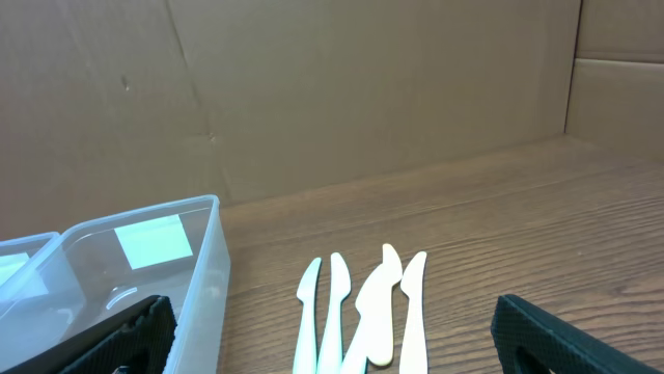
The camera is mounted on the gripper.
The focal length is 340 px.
Along the gripper's own axes, the whitish knife near x=305, y=349 is offset from the fingertips by 23 mm to the left, 194 mm down and 147 mm forward.
The approach-axis offset between the TCP and the container near x=143, y=252 is 288 mm.
The lateral offset of the white knife near x=413, y=271 from the gripper fingertips is 94 mm to the right.
Horizontally, the container near x=143, y=252 is offset from the gripper to the left.
